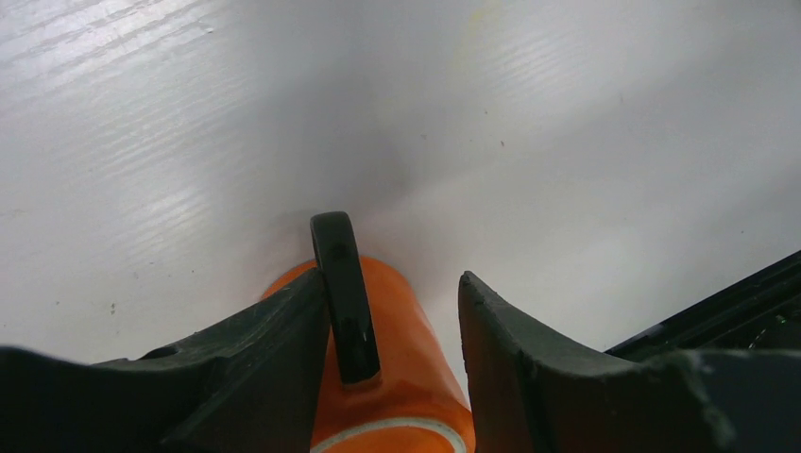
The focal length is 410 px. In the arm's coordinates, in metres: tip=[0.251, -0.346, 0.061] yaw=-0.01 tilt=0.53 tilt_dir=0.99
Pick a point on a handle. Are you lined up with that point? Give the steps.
Handle: pixel (337, 264)
Where the gripper would land: (366, 225)
Offset right in the picture ~ -0.020 m
Offset up in the picture ~ 0.013 m, after correcting for the viewing angle (in raw pixels, the point is below the landing spot)
Picture right, in the arm's axes = (cos(yaw), sin(yaw)) = (cos(-0.01), sin(-0.01)) = (1.000, -0.010)
Picture up, in the arm's axes = (-sin(yaw), cos(yaw)) = (0.010, 1.000)
Move = offset right * picture right + offset up * picture up = -0.020 * (1.000, -0.010) + 0.013 * (0.010, 1.000) = (-0.020, 0.013) m
New position = tip + move = (0.251, -0.346) + (-0.020, 0.013) = (0.231, -0.333) m
Distance to move = sqrt((-0.020)**2 + 0.013**2) = 0.024 m
Lined up (within 0.02 m)? 0.024 >= 0.02, so no
